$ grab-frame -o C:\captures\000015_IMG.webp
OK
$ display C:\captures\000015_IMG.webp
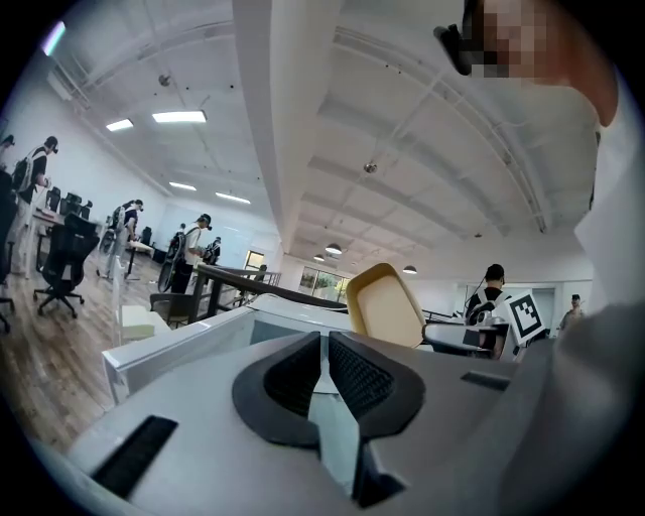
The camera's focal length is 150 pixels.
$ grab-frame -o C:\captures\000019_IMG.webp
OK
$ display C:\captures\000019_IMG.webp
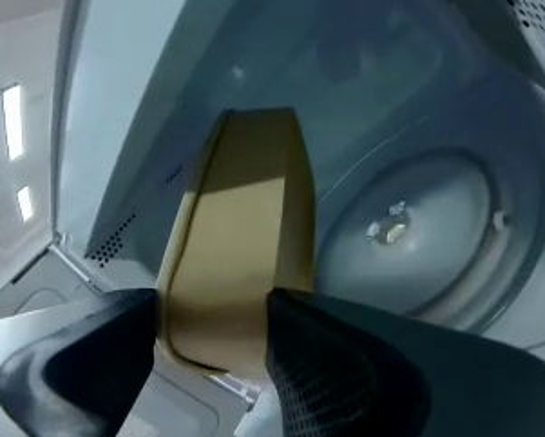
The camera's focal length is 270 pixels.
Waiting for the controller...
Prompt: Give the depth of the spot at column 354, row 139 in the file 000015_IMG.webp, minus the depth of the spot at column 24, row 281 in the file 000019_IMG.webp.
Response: 2.26 m.

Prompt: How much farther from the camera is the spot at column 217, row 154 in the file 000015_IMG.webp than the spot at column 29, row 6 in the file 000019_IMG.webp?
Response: 2.56 m.

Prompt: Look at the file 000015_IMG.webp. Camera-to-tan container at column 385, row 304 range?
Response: About 0.27 m.

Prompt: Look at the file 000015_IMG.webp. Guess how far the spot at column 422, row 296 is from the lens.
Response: About 5.49 m.

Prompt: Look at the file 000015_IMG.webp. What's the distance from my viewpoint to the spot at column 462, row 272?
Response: About 4.29 m.

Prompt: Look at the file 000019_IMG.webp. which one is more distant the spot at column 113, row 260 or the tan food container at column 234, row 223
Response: The spot at column 113, row 260.

